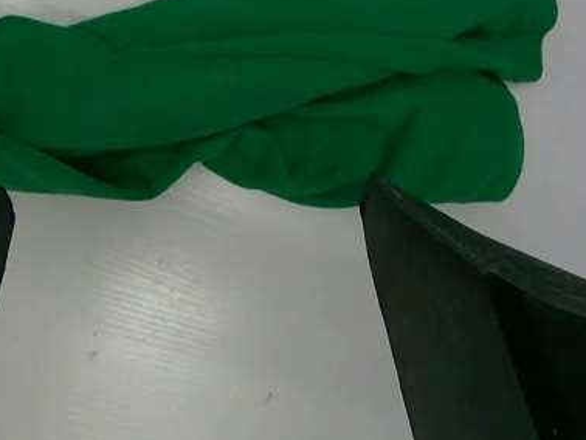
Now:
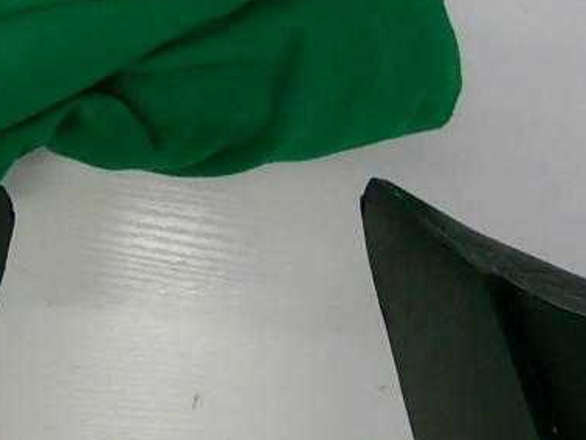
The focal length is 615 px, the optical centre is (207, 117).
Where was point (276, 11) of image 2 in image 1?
[401, 88]
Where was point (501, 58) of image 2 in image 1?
[551, 156]
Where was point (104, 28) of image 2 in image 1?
[283, 77]
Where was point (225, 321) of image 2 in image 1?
[306, 332]
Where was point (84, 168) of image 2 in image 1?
[223, 184]
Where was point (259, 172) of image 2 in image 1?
[354, 213]
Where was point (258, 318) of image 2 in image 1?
[332, 334]
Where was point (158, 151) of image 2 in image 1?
[290, 179]
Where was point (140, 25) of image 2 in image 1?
[308, 80]
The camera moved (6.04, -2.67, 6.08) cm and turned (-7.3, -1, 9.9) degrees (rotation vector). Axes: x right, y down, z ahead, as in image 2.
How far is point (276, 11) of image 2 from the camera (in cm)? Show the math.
Same point in image 1: (401, 88)
Lens distortion: small
With the camera's turn undone = (401, 88) rotated by (7.3, 1, -9.9) degrees = (401, -26)
Shift in x = 401 - 276 = 125 px
Pixels from centre = 401 - 207 = 194 px
Depth = (focal length · move right - pixels from centre · move ahead) / shift = (615 · 6.04 - 194 · 6.08) / 125 = (3714.6 - 1179.52) / 125 = 2535.08 / 125 = 20.3 cm
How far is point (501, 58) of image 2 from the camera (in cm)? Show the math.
Same point in image 1: (551, 156)
Lens distortion: small
With the camera's turn undone = (551, 156) rotated by (7.3, 1, -9.9) degrees = (562, 16)
Shift in x = 562 - 501 = 61 px
Pixels from centre = 562 - 207 = 355 px
Depth = (focal length · move right - pixels from centre · move ahead) / shift = (615 · 6.04 - 355 · 6.08) / 61 = (3714.6 - 2158.4) / 61 = 1556.2 / 61 = 25.5 cm
